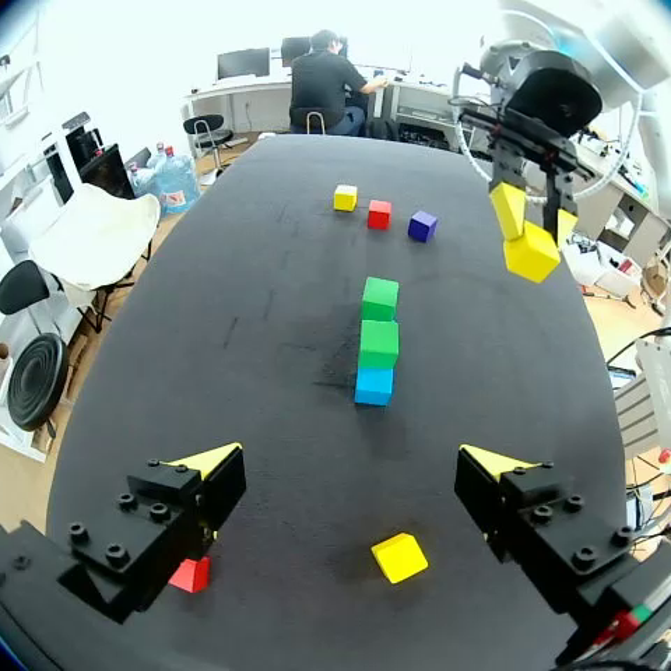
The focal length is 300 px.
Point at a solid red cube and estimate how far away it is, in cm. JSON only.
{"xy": [380, 208], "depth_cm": 38.6}
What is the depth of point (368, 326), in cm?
24.3
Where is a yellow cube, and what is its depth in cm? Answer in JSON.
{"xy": [399, 555], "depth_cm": 17.3}
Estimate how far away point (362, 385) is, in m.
0.246
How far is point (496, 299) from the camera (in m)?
0.349
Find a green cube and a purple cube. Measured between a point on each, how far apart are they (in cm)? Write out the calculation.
Green cube: at (378, 334), depth ~ 23.9 cm
Purple cube: at (424, 224), depth ~ 37.6 cm
Offset across the image ~ 17.6 cm
Depth offset = 37.6 - 23.9 = 13.7 cm
Total distance = sqrt(offset across the image**2 + depth offset**2) = sqrt(17.6**2 + 13.7**2) = 22.3 cm
